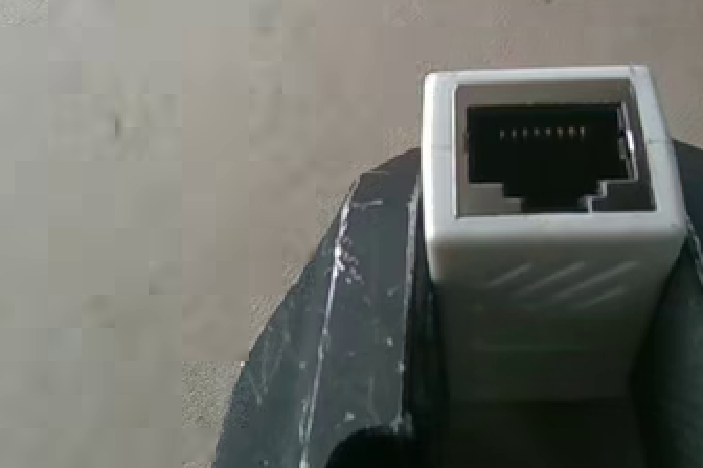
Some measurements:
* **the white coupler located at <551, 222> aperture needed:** 2.1 centimetres
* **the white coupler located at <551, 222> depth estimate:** 6.7 centimetres
